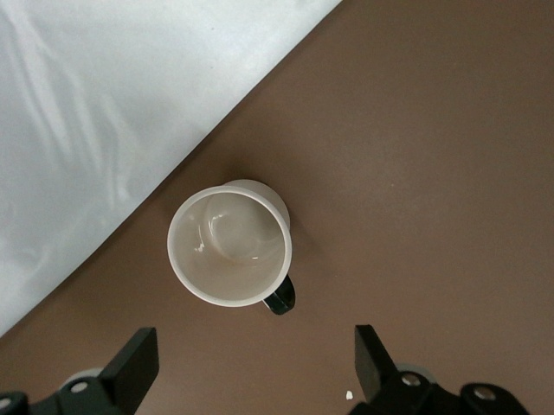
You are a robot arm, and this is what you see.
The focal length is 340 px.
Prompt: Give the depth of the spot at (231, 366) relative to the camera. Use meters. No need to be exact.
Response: It's roughly 0.37 meters from the lens.

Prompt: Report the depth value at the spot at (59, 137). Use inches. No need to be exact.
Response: It's 13 inches away.

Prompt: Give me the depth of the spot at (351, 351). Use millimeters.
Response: I'd say 355 millimeters.

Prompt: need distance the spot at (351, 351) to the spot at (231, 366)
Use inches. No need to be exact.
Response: Looks like 5 inches.

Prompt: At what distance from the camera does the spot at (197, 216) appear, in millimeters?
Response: About 306 millimeters from the camera.

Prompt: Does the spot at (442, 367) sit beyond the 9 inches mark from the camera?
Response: Yes.

